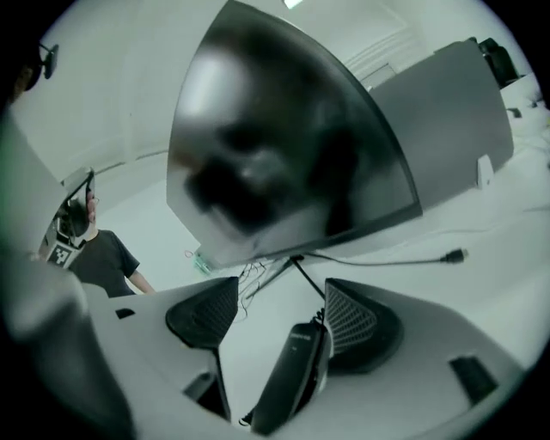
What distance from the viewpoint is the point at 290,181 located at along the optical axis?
6.42 inches

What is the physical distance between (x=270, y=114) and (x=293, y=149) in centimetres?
5.0

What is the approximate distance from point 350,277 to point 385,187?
184 millimetres

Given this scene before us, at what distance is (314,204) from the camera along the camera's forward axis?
0.164m

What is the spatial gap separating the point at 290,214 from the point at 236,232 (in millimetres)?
151

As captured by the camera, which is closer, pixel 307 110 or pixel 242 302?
pixel 307 110

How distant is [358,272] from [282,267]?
215mm

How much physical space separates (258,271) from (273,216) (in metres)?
0.336

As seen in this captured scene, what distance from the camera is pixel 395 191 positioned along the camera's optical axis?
0.108 meters

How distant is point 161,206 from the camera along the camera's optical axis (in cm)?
187.9

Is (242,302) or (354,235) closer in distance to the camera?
(354,235)

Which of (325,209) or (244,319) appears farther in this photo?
(244,319)

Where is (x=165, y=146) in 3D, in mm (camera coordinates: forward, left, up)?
(2287, 2627, 1687)

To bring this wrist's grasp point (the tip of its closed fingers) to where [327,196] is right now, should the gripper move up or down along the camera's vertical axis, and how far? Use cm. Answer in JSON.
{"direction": "up", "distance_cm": 7.9}

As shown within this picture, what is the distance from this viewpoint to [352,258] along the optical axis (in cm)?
24.8

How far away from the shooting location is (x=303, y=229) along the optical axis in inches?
7.64

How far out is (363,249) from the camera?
0.244 metres

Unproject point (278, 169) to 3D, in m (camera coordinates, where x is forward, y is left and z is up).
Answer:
(0.161, -0.003, 0.062)

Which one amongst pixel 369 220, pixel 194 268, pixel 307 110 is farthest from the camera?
pixel 194 268

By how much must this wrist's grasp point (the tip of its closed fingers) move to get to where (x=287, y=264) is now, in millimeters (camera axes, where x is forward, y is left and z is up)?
(258, -40, -83)

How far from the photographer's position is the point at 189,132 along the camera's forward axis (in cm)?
19.2

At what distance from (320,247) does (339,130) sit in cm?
16.0

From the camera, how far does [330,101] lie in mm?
95

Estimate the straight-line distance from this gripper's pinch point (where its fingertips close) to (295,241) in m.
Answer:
0.117

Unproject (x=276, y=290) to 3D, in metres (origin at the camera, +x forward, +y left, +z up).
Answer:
(0.328, 0.000, -0.198)

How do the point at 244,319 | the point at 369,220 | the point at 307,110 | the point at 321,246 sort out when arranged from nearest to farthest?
1. the point at 307,110
2. the point at 369,220
3. the point at 321,246
4. the point at 244,319

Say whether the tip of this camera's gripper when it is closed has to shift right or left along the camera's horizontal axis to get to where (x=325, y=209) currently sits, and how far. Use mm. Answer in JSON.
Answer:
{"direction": "right", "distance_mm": 70}
